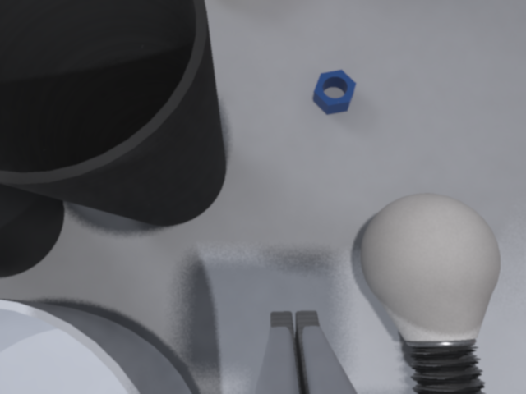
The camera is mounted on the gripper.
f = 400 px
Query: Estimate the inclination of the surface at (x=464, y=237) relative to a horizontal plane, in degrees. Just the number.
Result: 16
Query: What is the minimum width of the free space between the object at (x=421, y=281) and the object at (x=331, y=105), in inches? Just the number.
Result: 2.4
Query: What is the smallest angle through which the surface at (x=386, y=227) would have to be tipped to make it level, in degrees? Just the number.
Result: 52
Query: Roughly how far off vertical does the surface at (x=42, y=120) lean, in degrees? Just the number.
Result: 7
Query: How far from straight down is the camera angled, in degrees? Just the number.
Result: 17
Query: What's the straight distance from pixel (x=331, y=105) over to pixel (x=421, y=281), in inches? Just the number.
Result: 4.0
